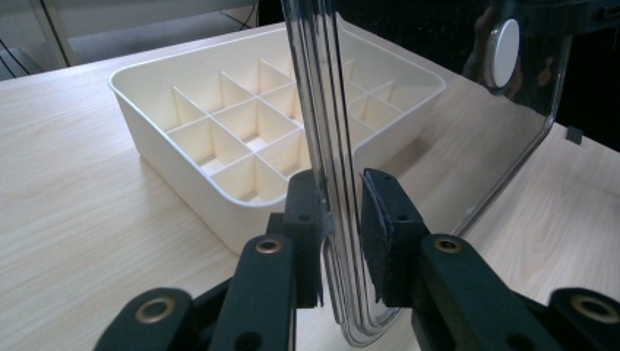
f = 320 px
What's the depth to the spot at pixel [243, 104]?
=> ~31.5 centimetres.
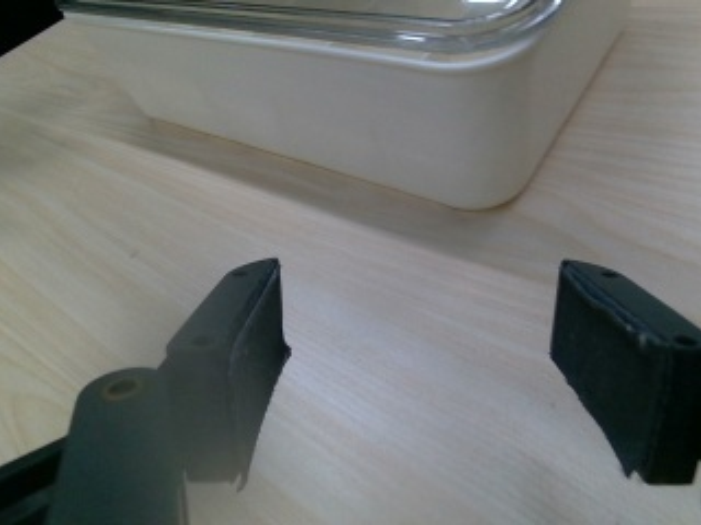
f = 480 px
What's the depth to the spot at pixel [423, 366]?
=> ~17.1 centimetres.
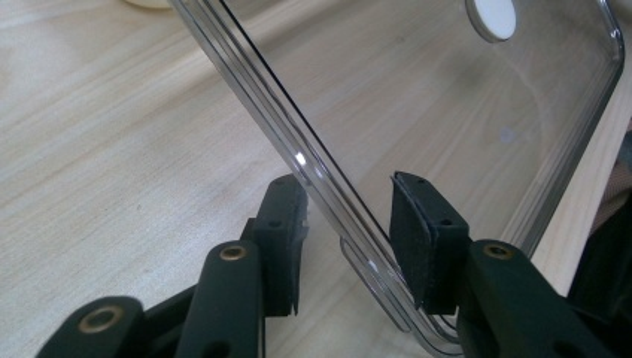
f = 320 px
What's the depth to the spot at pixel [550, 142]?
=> ~20.1 centimetres.
